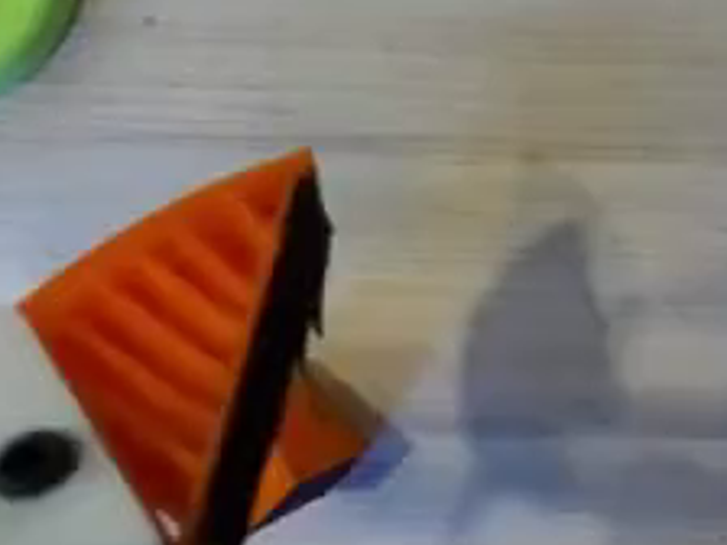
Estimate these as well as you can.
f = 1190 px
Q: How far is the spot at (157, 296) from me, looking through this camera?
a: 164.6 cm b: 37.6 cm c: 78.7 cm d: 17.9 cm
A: d
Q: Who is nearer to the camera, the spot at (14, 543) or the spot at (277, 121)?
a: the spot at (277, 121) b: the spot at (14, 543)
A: b
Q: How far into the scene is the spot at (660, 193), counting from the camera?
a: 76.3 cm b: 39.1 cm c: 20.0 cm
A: b
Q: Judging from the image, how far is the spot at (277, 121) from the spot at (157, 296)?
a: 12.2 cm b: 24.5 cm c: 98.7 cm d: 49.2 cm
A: b
